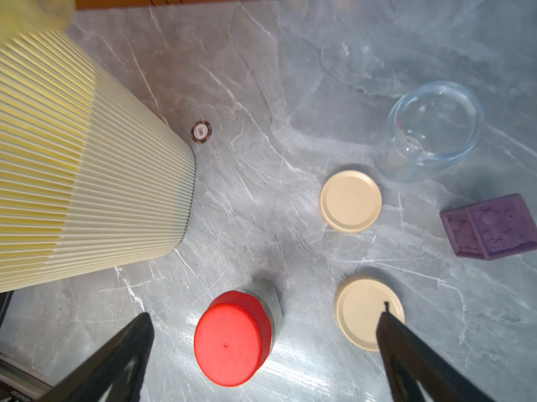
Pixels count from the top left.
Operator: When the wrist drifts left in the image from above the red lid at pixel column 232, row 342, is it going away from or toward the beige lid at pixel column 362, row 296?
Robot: Away from
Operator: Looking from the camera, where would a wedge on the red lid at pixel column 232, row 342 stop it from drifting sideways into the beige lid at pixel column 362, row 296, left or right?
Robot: Right
